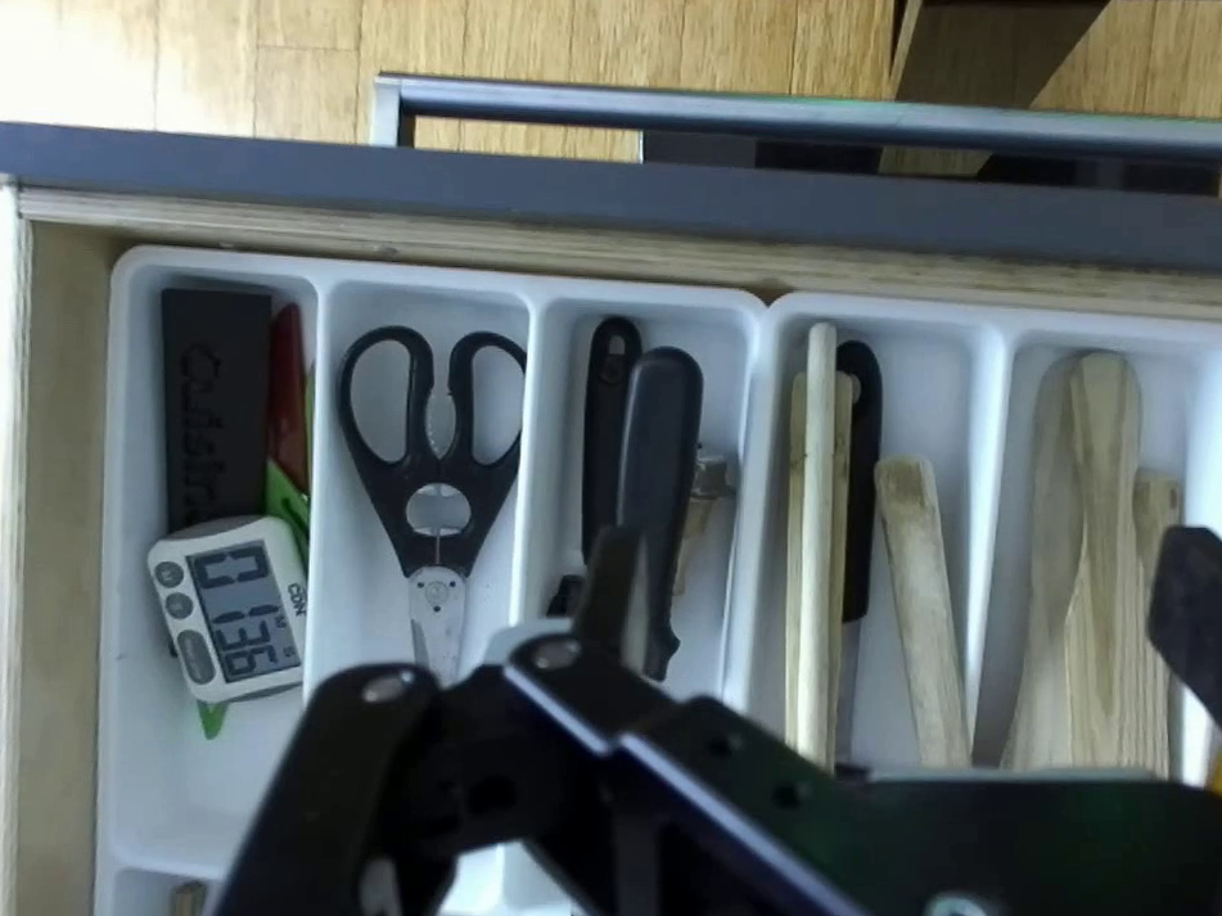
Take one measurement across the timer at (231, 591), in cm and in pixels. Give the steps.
Physical size ≈ 8.4 cm
Endpoints: (213, 521), (259, 693)
Size in pixels = √((259 - 213)² + (693 - 521)²) = 178 px
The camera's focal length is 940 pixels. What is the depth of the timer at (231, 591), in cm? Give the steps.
Depth = focal length × physical size / size in pixels = 940 × 8.4 / 178 = 44.4 cm
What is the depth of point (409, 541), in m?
0.41
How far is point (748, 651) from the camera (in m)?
0.38
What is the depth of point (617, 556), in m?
0.14
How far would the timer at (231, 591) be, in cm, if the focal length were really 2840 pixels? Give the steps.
Depth = focal length × physical size / size in pixels = 2840 × 8.4 / 178 = 134.0 cm
